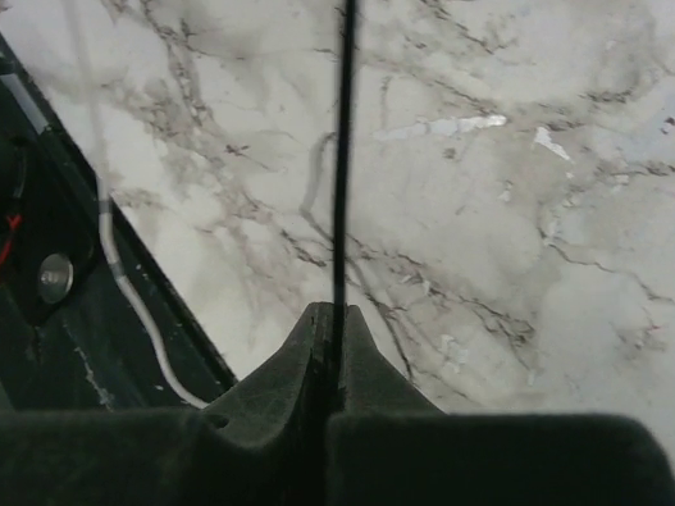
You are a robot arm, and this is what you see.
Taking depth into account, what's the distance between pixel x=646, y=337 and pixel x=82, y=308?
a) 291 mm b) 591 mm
a) 291 mm
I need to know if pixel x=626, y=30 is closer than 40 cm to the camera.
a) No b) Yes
b) Yes
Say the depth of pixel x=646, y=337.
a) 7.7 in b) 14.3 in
a) 7.7 in
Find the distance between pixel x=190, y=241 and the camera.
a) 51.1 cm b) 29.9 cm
b) 29.9 cm
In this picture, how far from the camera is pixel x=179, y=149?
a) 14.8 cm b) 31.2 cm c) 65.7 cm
b) 31.2 cm
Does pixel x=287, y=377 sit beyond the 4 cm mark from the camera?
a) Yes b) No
a) Yes
